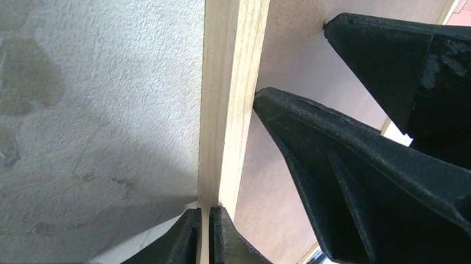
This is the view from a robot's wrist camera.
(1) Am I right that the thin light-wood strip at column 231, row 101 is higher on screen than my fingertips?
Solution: yes
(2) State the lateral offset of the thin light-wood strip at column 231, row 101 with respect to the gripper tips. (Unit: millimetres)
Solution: right 12 mm
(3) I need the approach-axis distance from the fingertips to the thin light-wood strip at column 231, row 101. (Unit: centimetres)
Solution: 1.1 cm
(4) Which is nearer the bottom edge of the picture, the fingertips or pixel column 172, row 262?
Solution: pixel column 172, row 262
